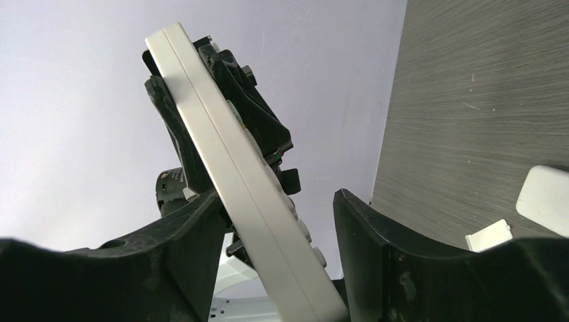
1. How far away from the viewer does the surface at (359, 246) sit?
0.097 meters from the camera.
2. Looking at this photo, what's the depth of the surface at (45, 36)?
I'd estimate 0.608 meters.
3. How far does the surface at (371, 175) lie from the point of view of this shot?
Close to 0.756 meters.
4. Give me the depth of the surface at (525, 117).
0.320 meters, roughly.
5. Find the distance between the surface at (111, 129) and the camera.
The depth is 0.654 meters.
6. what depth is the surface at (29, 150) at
0.639 meters.
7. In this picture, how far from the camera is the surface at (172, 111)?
Around 0.122 meters.
